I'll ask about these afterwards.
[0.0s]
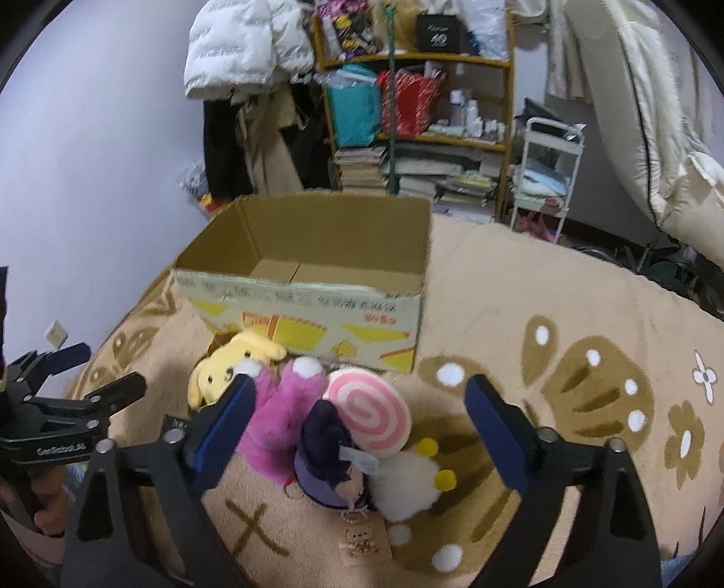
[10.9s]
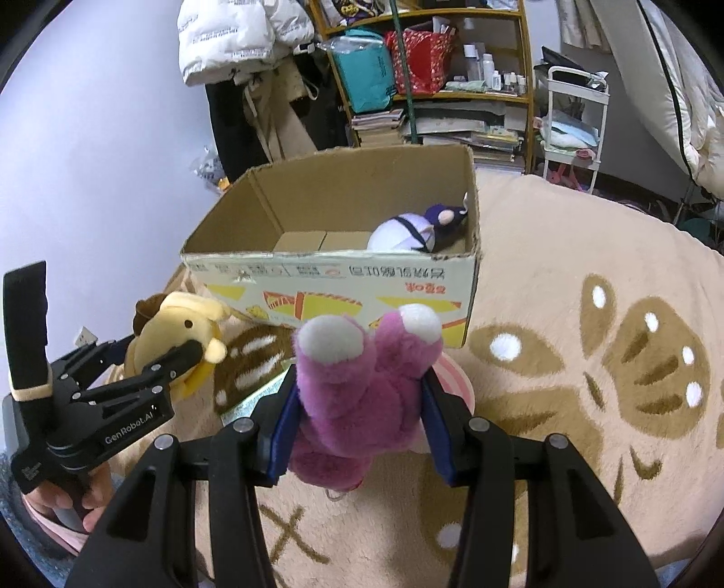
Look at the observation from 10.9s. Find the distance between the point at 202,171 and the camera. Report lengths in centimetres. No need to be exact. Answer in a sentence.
In camera coordinates, the point at 202,171 has a depth of 93 centimeters.
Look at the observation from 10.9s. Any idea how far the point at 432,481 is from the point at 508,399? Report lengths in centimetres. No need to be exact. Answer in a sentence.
The 3D distance between the point at 432,481 and the point at 508,399 comes to 9 centimeters.
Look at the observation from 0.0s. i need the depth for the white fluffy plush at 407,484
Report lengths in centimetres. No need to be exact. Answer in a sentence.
From where the picture was taken, the white fluffy plush at 407,484 is about 16 centimeters away.
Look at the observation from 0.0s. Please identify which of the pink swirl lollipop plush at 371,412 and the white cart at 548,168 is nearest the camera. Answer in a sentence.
Looking at the pink swirl lollipop plush at 371,412 and the white cart at 548,168, the camera sits closer to the pink swirl lollipop plush.
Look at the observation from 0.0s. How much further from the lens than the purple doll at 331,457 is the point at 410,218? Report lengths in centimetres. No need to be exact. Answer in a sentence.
Measured from the camera, the point at 410,218 sits behind the purple doll at 331,457 by 16 centimeters.
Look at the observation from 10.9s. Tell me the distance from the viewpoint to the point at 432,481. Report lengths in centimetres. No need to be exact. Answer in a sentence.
The point at 432,481 sits 17 centimeters from the camera.
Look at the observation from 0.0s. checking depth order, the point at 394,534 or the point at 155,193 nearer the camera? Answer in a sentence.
In the comparison between the point at 394,534 and the point at 155,193, the closer to the camera is the point at 394,534.
